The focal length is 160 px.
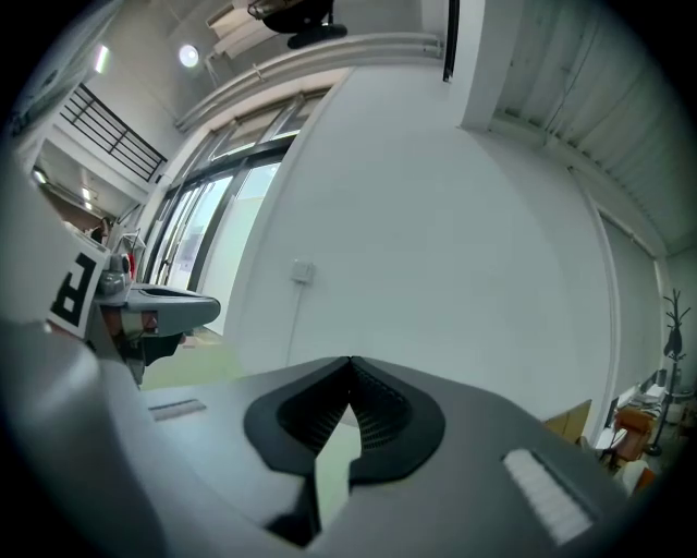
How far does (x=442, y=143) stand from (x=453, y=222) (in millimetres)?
575

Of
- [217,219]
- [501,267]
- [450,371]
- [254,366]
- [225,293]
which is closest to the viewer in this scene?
[450,371]

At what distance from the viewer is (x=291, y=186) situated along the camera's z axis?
83.5 cm

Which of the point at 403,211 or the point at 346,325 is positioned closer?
the point at 346,325

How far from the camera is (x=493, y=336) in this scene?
0.473 m

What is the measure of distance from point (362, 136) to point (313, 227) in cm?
70.1

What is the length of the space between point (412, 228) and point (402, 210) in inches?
3.72

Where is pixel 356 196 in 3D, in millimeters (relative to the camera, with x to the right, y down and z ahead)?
(28, -370, 731)

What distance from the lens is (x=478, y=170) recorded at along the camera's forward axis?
2.143 ft

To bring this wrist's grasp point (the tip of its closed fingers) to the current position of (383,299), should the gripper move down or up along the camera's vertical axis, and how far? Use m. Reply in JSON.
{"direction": "down", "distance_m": 0.034}

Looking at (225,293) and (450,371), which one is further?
(225,293)

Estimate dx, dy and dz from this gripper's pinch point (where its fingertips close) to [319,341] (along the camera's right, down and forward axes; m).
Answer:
(-0.111, 0.198, 0.487)

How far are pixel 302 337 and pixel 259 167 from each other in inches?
74.53

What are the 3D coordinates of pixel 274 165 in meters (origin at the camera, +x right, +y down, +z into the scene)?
(-0.794, -1.156, 1.451)

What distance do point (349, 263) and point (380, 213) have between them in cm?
26.3

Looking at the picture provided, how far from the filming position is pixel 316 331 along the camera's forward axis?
606 mm

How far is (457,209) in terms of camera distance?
623 millimetres

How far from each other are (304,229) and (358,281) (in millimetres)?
362

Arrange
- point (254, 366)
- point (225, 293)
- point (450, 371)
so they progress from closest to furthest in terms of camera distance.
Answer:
point (450, 371) < point (254, 366) < point (225, 293)

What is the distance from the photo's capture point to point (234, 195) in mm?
1436

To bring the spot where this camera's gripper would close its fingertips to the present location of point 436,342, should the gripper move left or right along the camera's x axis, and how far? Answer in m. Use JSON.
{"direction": "right", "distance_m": 0.303}

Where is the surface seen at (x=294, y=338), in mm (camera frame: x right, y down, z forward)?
(-224, 251, 614)

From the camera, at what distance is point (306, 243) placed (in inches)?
28.21

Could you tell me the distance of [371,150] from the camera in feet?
2.624

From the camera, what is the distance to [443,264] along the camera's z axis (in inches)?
22.86

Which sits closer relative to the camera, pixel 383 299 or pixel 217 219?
pixel 383 299

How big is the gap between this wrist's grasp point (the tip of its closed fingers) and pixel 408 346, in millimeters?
507
